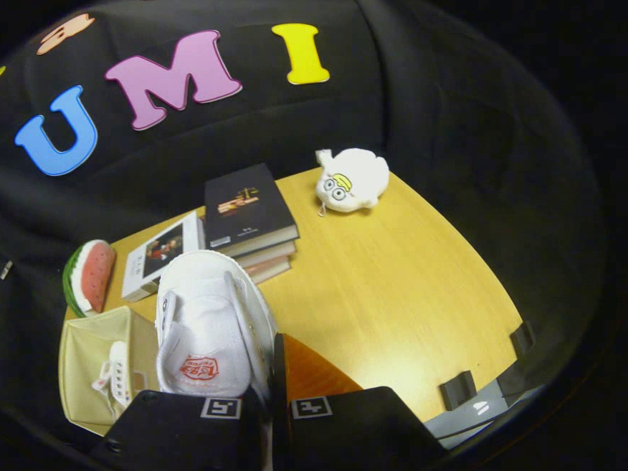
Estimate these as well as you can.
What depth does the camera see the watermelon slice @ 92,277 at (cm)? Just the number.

41.5

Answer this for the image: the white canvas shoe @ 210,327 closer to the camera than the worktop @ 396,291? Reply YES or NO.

YES

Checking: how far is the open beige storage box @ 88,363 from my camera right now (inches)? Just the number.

8.3

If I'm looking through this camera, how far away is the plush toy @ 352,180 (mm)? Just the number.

520

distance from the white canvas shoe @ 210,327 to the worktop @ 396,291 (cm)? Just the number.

37.3

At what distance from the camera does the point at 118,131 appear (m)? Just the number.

0.446

